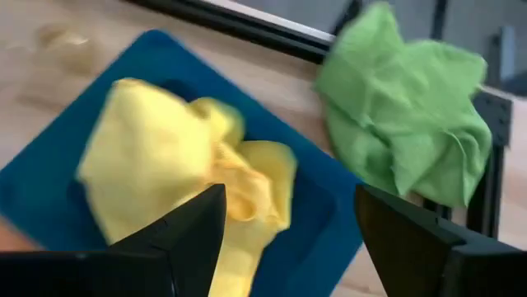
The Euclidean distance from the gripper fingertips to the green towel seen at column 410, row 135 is 9 in.
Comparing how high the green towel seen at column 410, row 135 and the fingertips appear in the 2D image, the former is higher.
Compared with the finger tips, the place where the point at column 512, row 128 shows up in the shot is higher.
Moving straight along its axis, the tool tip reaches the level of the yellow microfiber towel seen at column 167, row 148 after 3 in.
